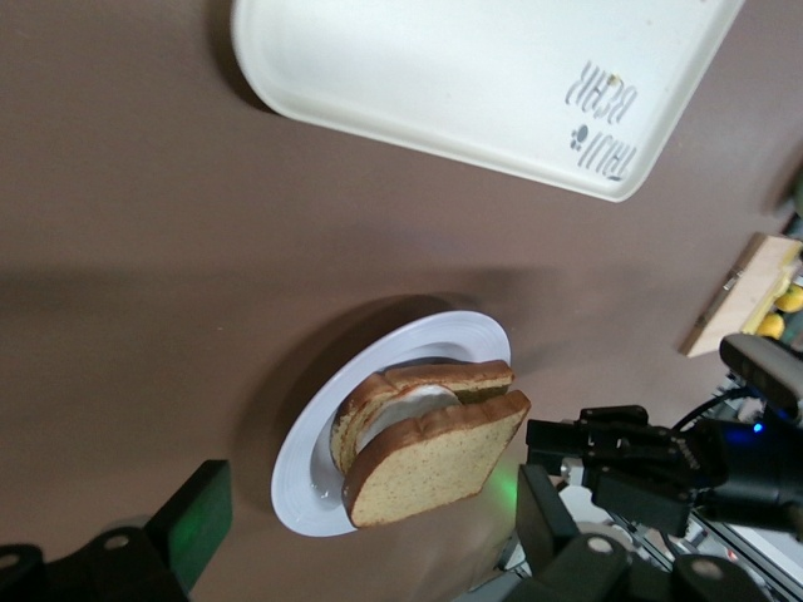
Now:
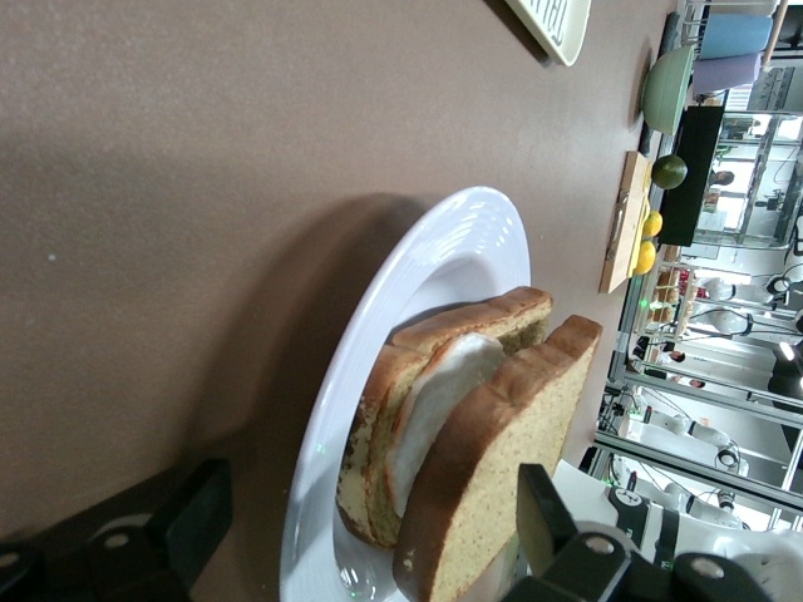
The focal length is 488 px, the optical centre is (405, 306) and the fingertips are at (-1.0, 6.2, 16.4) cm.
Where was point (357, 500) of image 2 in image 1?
[336, 450]
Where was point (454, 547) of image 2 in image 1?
[370, 495]
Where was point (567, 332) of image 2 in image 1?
[499, 402]
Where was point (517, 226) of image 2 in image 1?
[496, 329]
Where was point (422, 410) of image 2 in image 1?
[384, 418]
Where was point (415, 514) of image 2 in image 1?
[353, 469]
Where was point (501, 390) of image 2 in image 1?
[421, 425]
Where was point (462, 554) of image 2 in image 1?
[378, 501]
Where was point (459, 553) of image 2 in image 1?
[375, 500]
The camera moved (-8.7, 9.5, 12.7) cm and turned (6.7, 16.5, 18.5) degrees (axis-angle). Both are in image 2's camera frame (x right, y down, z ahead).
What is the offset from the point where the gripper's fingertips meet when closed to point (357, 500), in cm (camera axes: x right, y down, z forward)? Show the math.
Match in image 1: (336, 450)
Lens distortion: small
Without the rotation = (336, 450) rotated by (-6.7, -16.5, -18.5) degrees = (245, 568)
Shift in x = 245 − 357 = -112 px
Pixels from centre = 245 − 405 = -160 px
Depth = (focal length × move right − pixels from centre × move ahead) ÷ shift = (488 × (-8.7) − (-160) × 12.7) ÷ (-112) = (-4245.6 − (-2032)) ÷ (-112) = -2213.6 ÷ (-112) = 19.8 cm
Right of the camera = (x − centre x) × depth ÷ focal length = (357 − 405) × 19.8 ÷ 488 = -1.9 cm
Down from the camera = (y − centre y) × depth ÷ focal length = (500 − 306) × 19.8 ÷ 488 = 7.9 cm
Offset = (right, down, depth) − fingertips = (-1.9, 7.9, 19.8) − (-1.0, 6.2, 16.4) = (-0.9, 1.7, 3.4) cm
Would the fingertips close on that exact spot? no
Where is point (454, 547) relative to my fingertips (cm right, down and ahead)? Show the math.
Match in image 1: (370, 495)
Lens distortion: small
Without the rotation = (370, 495) rotated by (-6.7, -16.5, -18.5) degrees = (298, 600)
Shift in x = 298 − 454 = -156 px
Pixels from centre = 298 − 405 = -107 px
Depth = (focal length × move right − pixels from centre × move ahead) ÷ shift = (488 × (-8.7) − (-107) × 12.7) ÷ (-156) = (-4245.6 − (-1358.9)) ÷ (-156) = -2886.7 ÷ (-156) = 18.5 cm
Right of the camera = (x − centre x) × depth ÷ focal length = (454 − 405) × 18.5 ÷ 488 = 1.9 cm
Down from the camera = (y − centre y) × depth ÷ focal length = (547 − 306) × 18.5 ÷ 488 = 9.1 cm
Offset = (right, down, depth) − fingertips = (1.9, 9.1, 18.5) − (-1.0, 6.2, 16.4) = (2.9, 2.9, 2.1) cm
Would the fingertips close on that exact spot? no
